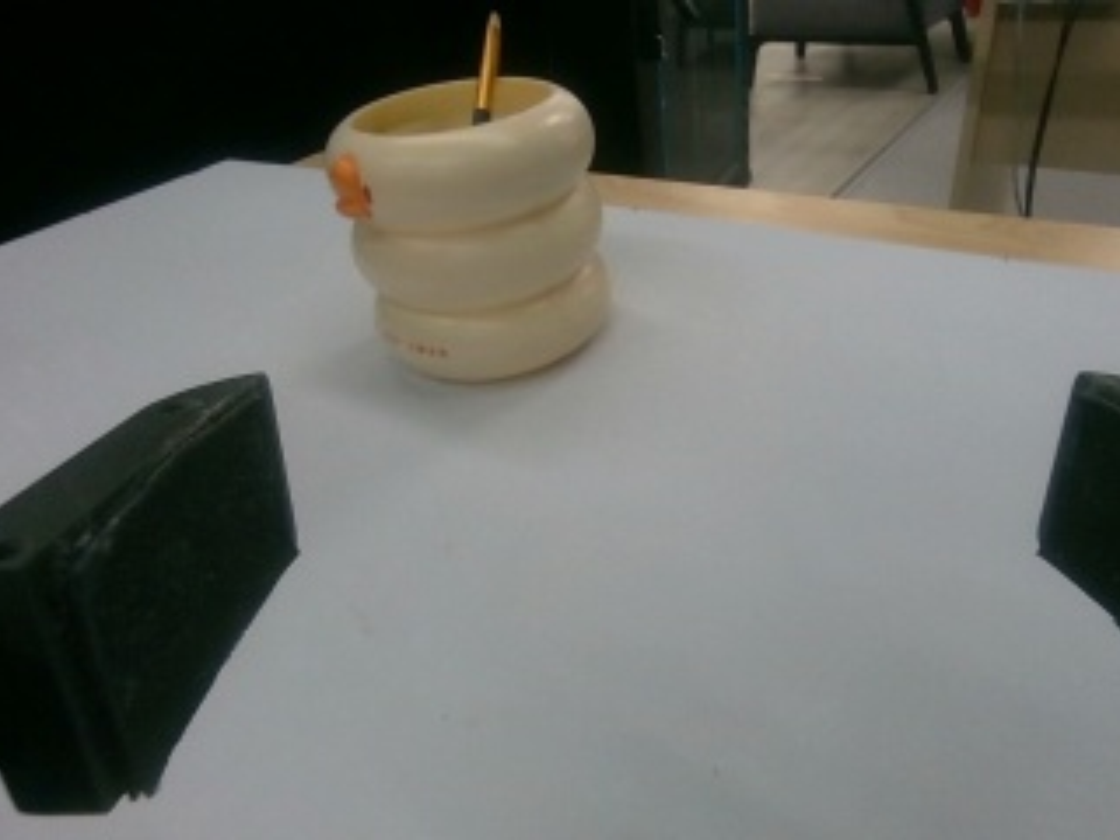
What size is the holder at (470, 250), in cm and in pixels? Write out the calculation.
Real size ~ 9.5 cm
Edges: (356, 243), (600, 216)
Size in pixels = sqrt((600 - 356)**2 + (243 - 216)**2) = 245 px
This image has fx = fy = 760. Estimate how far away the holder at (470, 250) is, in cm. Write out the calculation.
Distance from the camera = focal length * real size / size in pixels = 760 * 9.5 / 245 = 29.5 cm
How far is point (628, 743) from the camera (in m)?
0.18
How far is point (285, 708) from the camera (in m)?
0.20
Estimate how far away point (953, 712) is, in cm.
17.3
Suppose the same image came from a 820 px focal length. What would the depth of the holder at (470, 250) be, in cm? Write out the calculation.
Distance from the camera = focal length * real size / size in pixels = 820 * 9.5 / 245 = 31.8 cm
